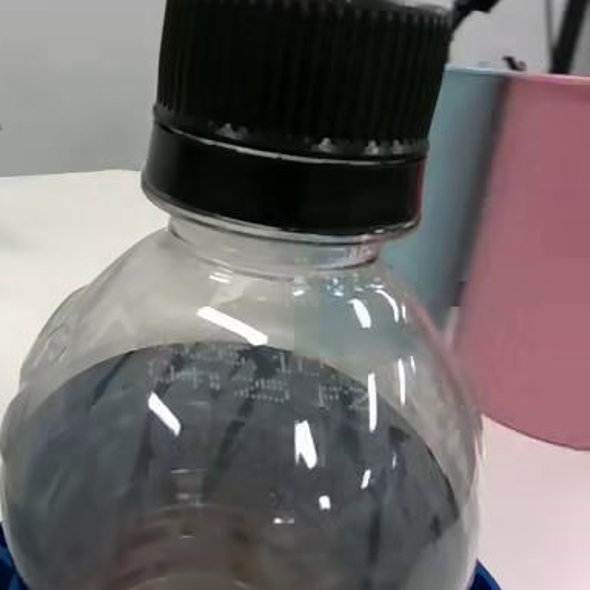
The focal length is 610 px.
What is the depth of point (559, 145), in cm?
34.7
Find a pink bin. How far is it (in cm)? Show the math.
Location: (524, 318)
Opposite edges: (522, 76), (522, 432)
Apparent span = 432 - 76 = 356 px
Actual span ≈ 22.9 cm
Distance from the camera = focal length * actual span / apparent span = 610 * 22.9 / 356 = 39.2 cm
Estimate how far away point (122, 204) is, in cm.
85.4
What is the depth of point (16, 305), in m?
0.525
